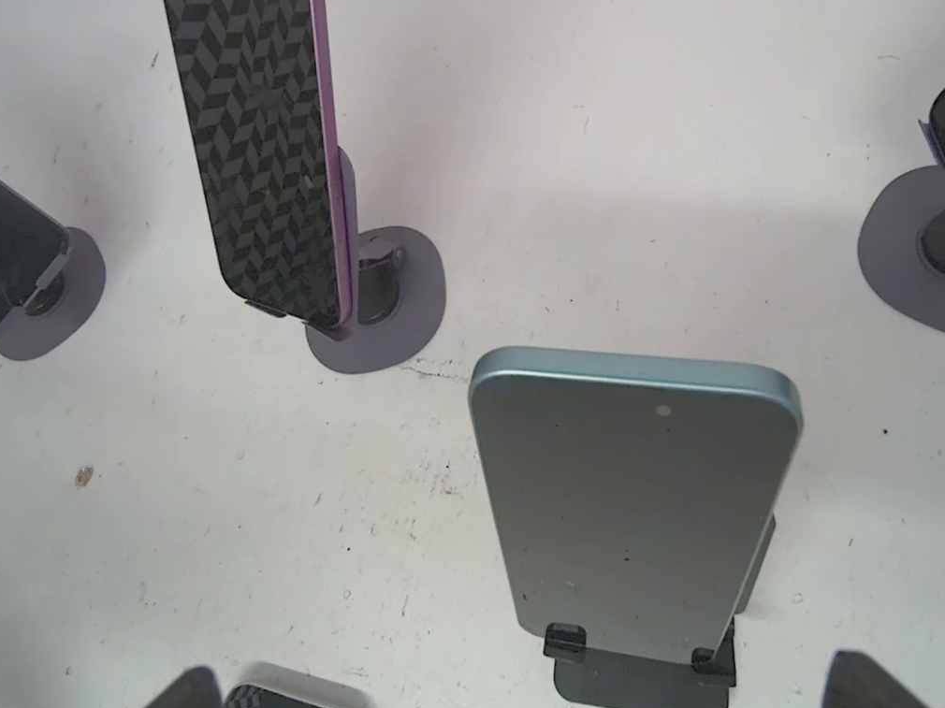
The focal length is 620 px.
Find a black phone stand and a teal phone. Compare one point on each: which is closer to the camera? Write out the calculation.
Black phone stand: pixel (639, 693), depth ≈ 25.2 cm
Teal phone: pixel (625, 511), depth ≈ 16.2 cm
Depths: 16.2 < 25.2
Answer: teal phone
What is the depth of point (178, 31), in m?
0.24
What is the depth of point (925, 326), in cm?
28.8
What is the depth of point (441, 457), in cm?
31.1
